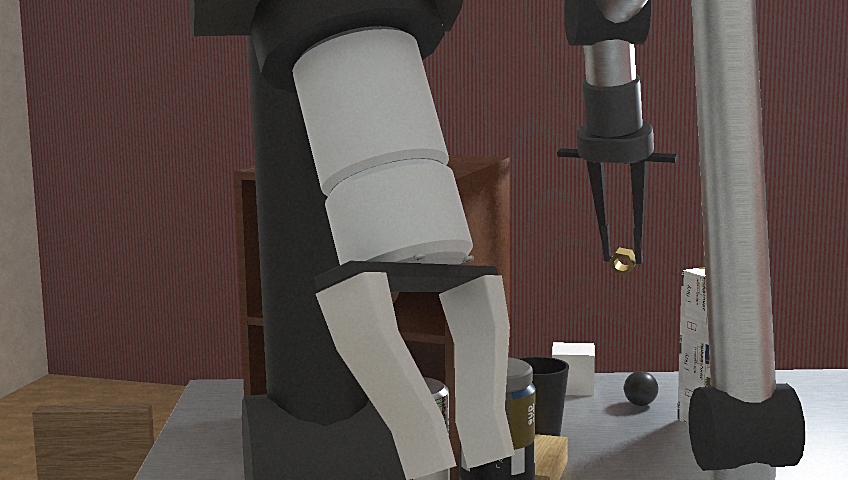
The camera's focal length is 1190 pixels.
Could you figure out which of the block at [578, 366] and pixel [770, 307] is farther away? The block at [578, 366].
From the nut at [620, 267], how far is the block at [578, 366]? 0.15m.
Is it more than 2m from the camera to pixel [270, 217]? Nope.
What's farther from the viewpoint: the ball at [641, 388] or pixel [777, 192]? Pixel [777, 192].
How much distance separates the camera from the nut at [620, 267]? 1.32m.
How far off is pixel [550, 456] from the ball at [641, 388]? 0.24m.
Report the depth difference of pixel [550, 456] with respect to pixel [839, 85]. -2.40m.
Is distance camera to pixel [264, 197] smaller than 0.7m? Nope.
